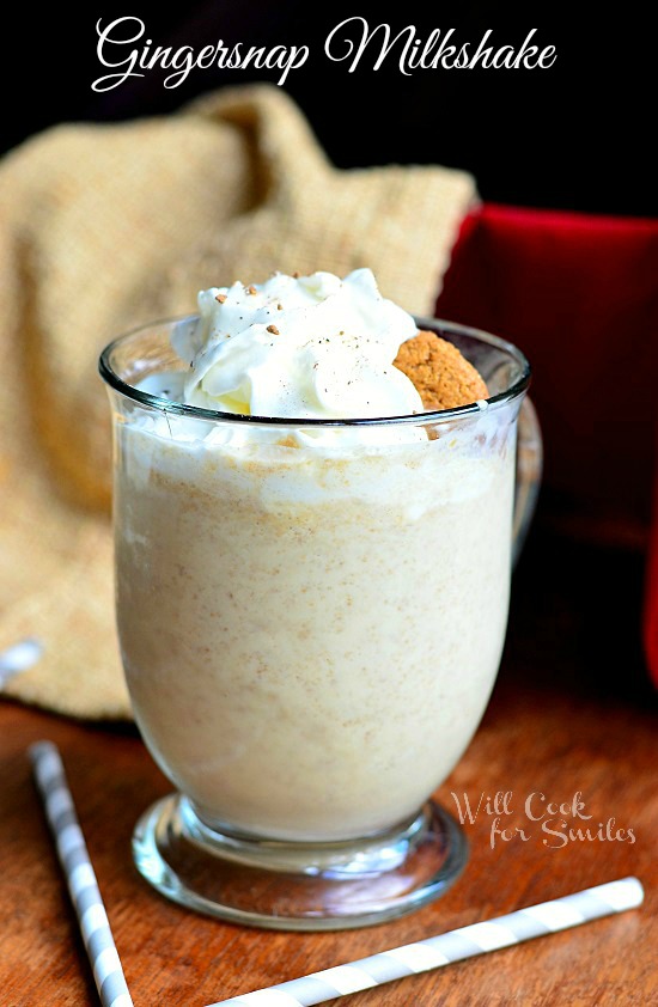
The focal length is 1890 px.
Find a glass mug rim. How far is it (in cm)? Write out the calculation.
Location: (314, 421)
Endpoints: (109, 385), (529, 382)
Size in the image = sqrt((529 - 109)^2 + (385 - 382)^2) = 420 px
True size: about 8.7 cm
Depth = focal length * true size / size in the image = 1890 * 8.7 / 420 = 39.1 cm
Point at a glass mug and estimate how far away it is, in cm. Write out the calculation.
Location: (310, 634)
Endpoints: (286, 926), (420, 323)
Size in the image = sqrt((420 - 286)^2 + (926 - 323)^2) = 618 px
True size: about 13.2 cm
Depth = focal length * true size / size in the image = 1890 * 13.2 / 618 = 40.4 cm
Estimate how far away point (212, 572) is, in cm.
39.4
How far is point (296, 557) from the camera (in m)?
0.387
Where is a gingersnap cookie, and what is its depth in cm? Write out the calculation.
Location: (439, 372)
Endpoints: (402, 343), (476, 401)
Size in the image = sqrt((476 - 402)^2 + (401 - 343)^2) = 94 px
True size: about 2.0 cm
Depth = focal length * true size / size in the image = 1890 * 2.0 / 94 = 40.2 cm
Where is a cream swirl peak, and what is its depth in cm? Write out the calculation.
Location: (298, 348)
Endpoints: (174, 346), (415, 334)
Size in the image = sqrt((415 - 174)^2 + (346 - 334)^2) = 241 px
True size: about 5.0 cm
Depth = focal length * true size / size in the image = 1890 * 5.0 / 241 = 39.2 cm
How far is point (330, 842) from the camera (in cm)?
42.4
